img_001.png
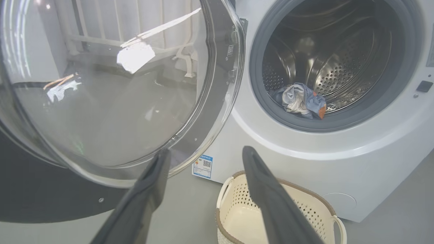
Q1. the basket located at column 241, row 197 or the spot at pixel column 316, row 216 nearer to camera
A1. the spot at pixel column 316, row 216

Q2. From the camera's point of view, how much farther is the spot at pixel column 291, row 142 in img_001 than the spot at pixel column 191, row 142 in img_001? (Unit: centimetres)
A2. 18.8 cm

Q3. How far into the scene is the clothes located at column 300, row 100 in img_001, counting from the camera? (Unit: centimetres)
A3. 49.1 cm

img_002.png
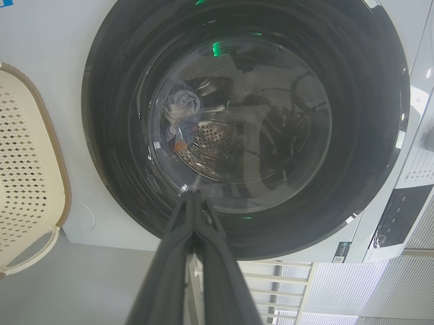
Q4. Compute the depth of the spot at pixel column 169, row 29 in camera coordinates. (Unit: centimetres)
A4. 27.3 cm

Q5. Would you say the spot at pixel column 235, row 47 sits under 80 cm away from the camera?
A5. yes

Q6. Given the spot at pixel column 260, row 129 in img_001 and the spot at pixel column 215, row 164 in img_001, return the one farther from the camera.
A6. the spot at pixel column 215, row 164 in img_001

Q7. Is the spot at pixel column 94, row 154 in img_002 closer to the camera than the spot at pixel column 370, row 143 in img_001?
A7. yes

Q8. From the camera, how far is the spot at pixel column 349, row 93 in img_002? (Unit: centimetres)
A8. 30.4 cm

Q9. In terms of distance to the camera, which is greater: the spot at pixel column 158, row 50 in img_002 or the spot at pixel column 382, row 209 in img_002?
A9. the spot at pixel column 382, row 209 in img_002

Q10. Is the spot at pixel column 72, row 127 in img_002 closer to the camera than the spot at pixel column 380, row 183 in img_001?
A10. yes

